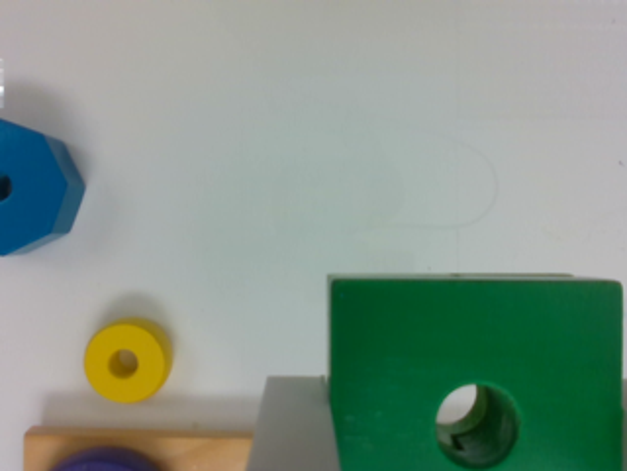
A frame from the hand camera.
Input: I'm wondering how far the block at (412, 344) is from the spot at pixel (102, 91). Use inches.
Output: 11.8in
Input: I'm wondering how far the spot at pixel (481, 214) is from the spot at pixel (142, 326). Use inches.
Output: 8.2in
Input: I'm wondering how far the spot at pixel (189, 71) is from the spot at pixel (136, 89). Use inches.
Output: 1.3in
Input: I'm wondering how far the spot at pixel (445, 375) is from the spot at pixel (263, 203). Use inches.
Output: 10.1in
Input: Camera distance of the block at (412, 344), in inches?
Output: 4.3in
